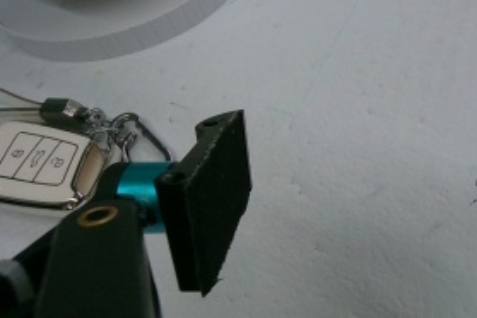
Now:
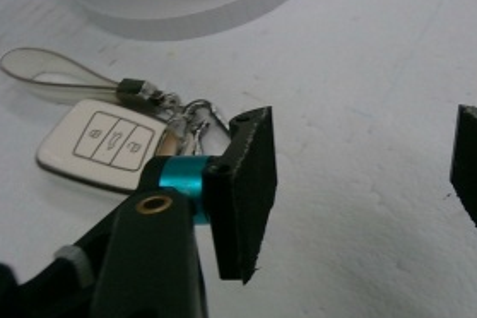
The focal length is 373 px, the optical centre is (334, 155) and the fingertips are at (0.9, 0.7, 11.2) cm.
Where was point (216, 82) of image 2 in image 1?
[144, 96]
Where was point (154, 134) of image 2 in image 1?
[78, 148]
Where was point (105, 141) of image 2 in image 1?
[28, 159]
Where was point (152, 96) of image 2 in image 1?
[77, 113]
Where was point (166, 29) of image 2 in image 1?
[93, 49]
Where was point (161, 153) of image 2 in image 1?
[85, 166]
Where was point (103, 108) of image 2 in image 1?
[26, 128]
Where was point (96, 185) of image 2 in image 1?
[19, 203]
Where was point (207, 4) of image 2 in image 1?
[132, 21]
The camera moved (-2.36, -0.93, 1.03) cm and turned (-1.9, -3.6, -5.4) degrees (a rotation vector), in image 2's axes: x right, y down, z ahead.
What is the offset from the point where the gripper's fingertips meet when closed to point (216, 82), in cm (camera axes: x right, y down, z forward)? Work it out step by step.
Same point in image 1: (144, 96)
Lens distortion: small
Corrected for the turn = (144, 96) rotated by (1.9, 3.6, 5.4) degrees = (178, 69)
Disparity in x = 178 - 216 = -38 px
Pixels from centre = 178 - 334 = -156 px
Depth = (focal length · move right - pixels from centre · move ahead) / disparity = (373 · (-2.36) - (-156) · 1.03) / (-38) = (-880.28 - (-160.68)) / (-38) = -719.6 / (-38) = 18.9 cm
Right of the camera = (x - centre x) · depth / focal length = (216 - 334) · 18.9 / 373 = -6.0 cm
Down from the camera = (y - centre y) · depth / focal length = (82 - 155) · 18.9 / 373 = -3.7 cm
Offset = (right, down, depth) - fingertips = (-6.0, -3.7, 18.9) - (0.9, 0.7, 11.2) = (-6.9, -4.4, 7.7) cm
If I closed now, would that point be between the fingertips? no
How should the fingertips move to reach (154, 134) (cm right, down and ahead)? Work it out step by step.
Same point in image 1: (78, 148)
Lens distortion: small
Corrected for the turn = (78, 148) rotated by (1.9, 3.6, 5.4) degrees = (113, 114)
Disparity in x = 113 - 154 = -41 px
Pixels from centre = 113 - 334 = -221 px
Depth = (focal length · move right - pixels from centre · move ahead) / disparity = (373 · (-2.36) - (-221) · 1.03) / (-41) = (-880.28 - (-227.63)) / (-41) = -652.65 / (-41) = 15.9 cm
Right of the camera = (x - centre x) · depth / focal length = (154 - 334) · 15.9 / 373 = -7.7 cm
Down from the camera = (y - centre y) · depth / focal length = (134 - 155) · 15.9 / 373 = -0.9 cm
Offset = (right, down, depth) - fingertips = (-7.7, -0.9, 15.9) - (0.9, 0.7, 11.2) = (-8.6, -1.6, 4.7) cm
If I closed now, would that point be between the fingertips? no
